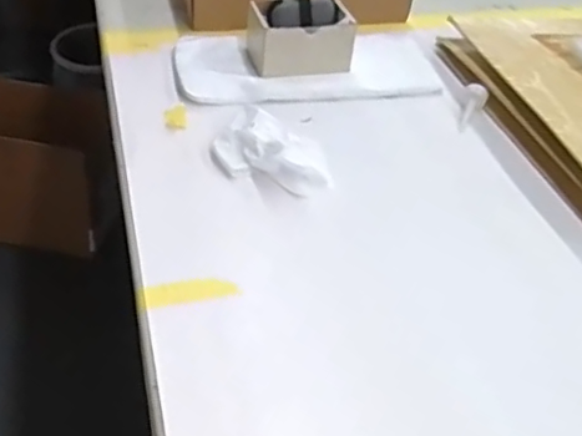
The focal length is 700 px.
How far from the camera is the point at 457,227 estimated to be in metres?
0.724

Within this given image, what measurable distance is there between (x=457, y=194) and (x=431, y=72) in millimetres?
225

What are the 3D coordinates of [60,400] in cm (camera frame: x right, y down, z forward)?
(-46.8, 37.1, 140.8)

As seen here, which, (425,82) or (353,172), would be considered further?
(425,82)

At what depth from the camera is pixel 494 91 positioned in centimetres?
84.8

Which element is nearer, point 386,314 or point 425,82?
point 386,314

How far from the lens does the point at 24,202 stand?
1544mm

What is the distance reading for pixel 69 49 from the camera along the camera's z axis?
5.965ft

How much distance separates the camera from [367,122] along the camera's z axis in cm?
82.5

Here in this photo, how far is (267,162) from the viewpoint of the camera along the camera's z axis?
73.6cm

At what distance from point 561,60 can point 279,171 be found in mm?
408

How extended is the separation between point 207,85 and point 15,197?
0.886 m

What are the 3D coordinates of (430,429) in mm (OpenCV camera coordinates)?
(127, 192, 643)

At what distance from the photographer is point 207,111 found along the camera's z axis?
2.624 feet

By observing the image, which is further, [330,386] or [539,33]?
[539,33]

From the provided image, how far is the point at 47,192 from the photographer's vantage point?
60.17 inches

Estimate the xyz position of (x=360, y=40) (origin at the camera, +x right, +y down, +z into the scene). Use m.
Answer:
(0.095, -0.242, 0.951)

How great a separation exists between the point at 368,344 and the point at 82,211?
1.054m

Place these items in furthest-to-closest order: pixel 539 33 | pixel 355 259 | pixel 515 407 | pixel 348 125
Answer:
pixel 539 33 > pixel 348 125 > pixel 355 259 > pixel 515 407

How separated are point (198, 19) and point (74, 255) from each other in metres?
0.813

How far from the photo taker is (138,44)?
921mm

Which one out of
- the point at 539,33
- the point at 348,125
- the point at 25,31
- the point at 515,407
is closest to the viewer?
the point at 515,407

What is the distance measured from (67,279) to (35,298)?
78 millimetres
